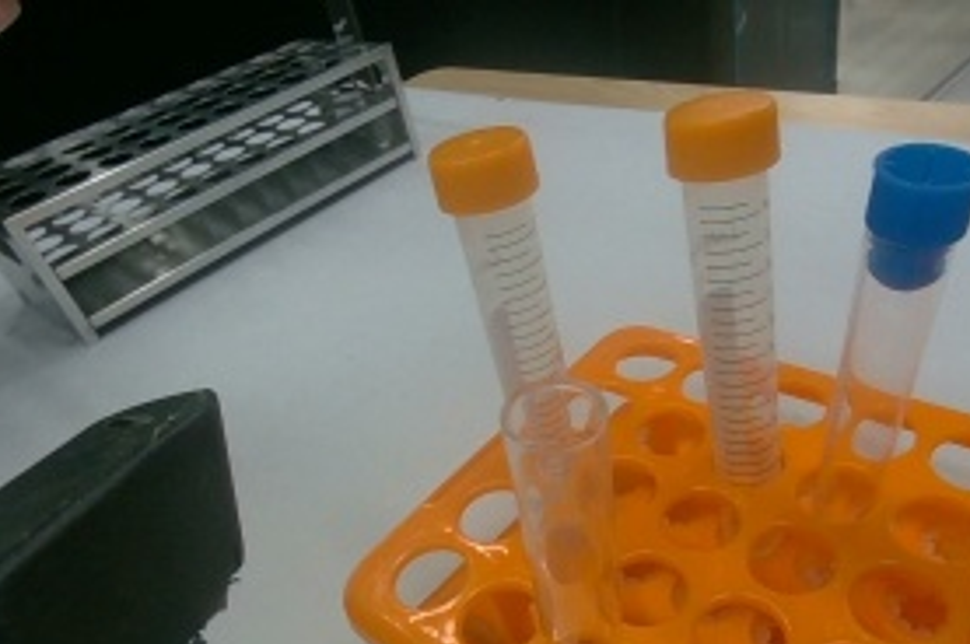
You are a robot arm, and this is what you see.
**Question:** If a card slides sideways across the lens and the blue cap at pixel (x=929, y=176) is still visible after the orange-capped tube at pixel (x=723, y=124) is hidden, which side did the card come from, right or left?
**Answer:** Left.

**Question:** Told to pick the object farther right in the photo, which should the robot choose: the orange-capped tube at pixel (x=723, y=124) or the blue cap at pixel (x=929, y=176)?
**Answer:** The blue cap.

